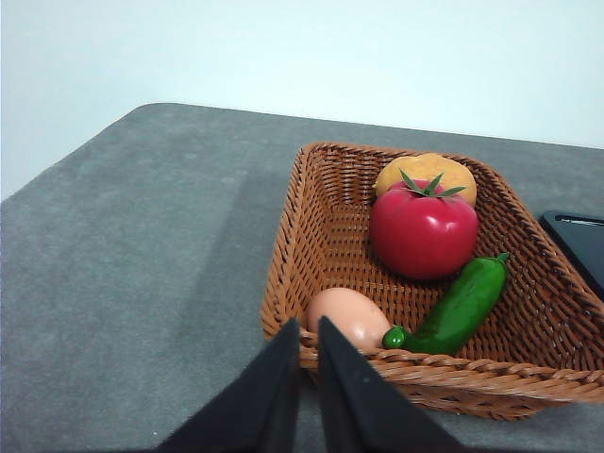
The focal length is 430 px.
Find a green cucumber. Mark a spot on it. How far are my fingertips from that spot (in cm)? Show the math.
Where the fingertips would meet: pixel (312, 329), depth ≈ 12.3 cm
Green cucumber: pixel (461, 303), depth ≈ 28.2 cm
Ahead = object depth − fingertip depth = 28.2 − 12.3 = 15.9 cm
Right of the fingertips ≈ 9.9 cm
Down from the fingertips ≈ 2.1 cm
Total distance = √(ahead² + right² + down²) = √(15.9² + 9.9² + 2.1²) = 18.8 cm
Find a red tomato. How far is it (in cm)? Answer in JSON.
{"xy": [424, 230], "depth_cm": 31.0}
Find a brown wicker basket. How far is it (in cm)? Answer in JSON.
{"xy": [315, 226], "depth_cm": 35.1}
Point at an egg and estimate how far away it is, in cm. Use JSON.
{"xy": [347, 315], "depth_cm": 24.7}
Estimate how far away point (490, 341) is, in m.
0.29
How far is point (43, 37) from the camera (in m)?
0.65
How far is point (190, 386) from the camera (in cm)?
25.1
